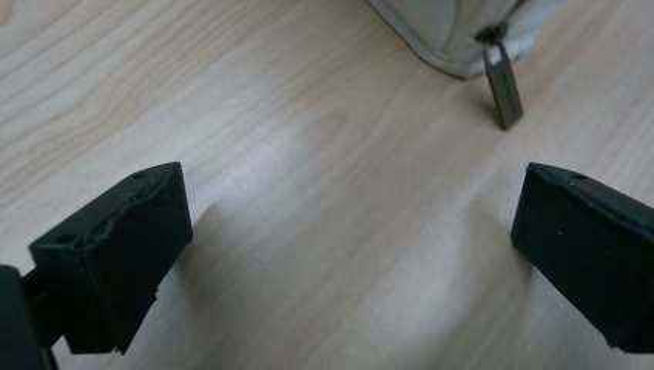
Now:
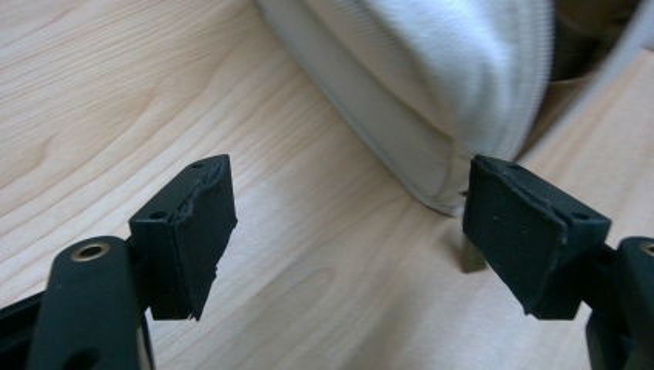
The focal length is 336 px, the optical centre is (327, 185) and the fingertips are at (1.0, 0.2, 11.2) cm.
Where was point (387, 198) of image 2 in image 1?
[390, 50]
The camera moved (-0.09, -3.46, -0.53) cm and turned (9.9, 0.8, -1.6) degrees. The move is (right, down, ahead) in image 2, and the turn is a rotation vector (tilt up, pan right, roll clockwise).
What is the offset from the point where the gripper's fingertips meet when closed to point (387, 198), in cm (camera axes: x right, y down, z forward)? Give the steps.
Match in image 1: (390, 50)
Lens distortion: small
With the camera's turn undone = (390, 50) rotated by (-9.9, -0.8, 1.6) degrees = (385, 115)
Shift in y = 115 - 198 = -83 px
Pixels from centre = 115 - 185 = -70 px
Depth = (focal length * move down - pixels from centre * move ahead) / shift = (336 * (-3.46) - (-70) * (-0.53)) / (-83) = (-1162.56 - 37.1) / (-83) = -1199.66 / (-83) = 14.5 cm
Right of the camera = (x - centre x) * depth / focal length = (387 - 327) * 14.5 / 336 = 2.6 cm
Down from the camera = (y - centre y) * depth / focal length = (198 - 185) * 14.5 / 336 = 0.6 cm
Offset = (right, down, depth) - fingertips = (2.6, 0.6, 14.5) - (1.0, 0.2, 11.2) = (1.6, 0.4, 3.3) cm
If I closed now, would that point be between the fingertips? no
